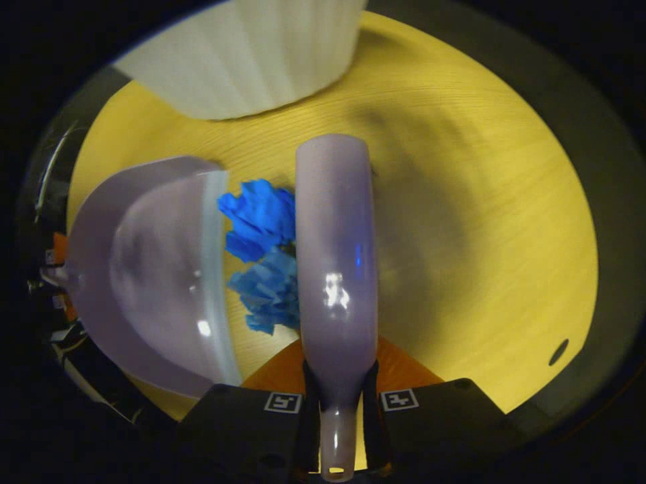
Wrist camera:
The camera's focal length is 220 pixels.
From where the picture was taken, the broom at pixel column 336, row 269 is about 9 cm away.
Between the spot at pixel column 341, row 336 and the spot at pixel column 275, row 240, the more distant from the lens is the spot at pixel column 275, row 240.
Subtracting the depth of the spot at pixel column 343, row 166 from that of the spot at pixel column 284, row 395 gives -3 cm.
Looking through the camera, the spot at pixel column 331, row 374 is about 9 cm away.
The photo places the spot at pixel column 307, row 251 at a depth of 9 cm.
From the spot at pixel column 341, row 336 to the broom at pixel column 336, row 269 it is 3 cm.
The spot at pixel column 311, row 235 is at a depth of 9 cm.
